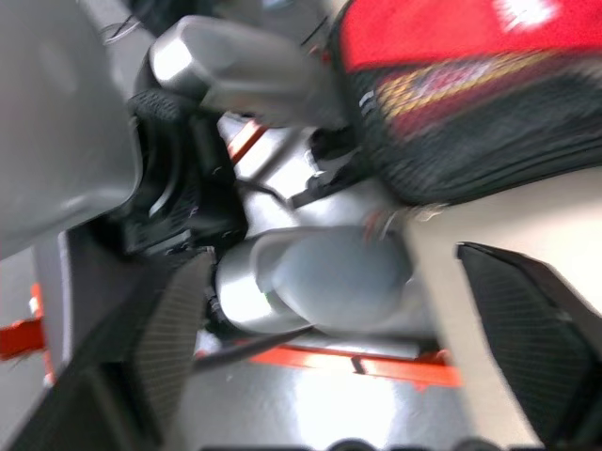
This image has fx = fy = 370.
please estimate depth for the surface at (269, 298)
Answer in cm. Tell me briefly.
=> From where the picture was taken, the surface at (269, 298) is about 28.9 cm away.
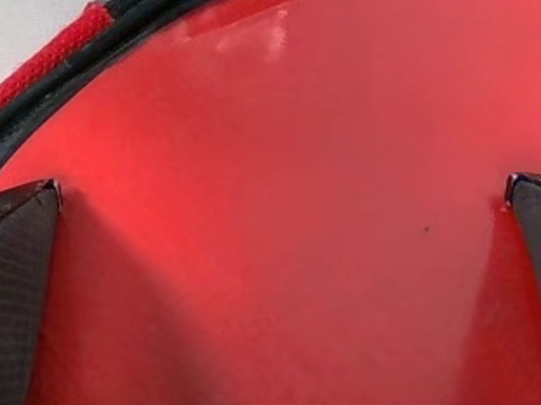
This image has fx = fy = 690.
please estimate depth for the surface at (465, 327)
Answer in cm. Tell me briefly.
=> From where the picture was taken, the surface at (465, 327) is about 10.0 cm away.
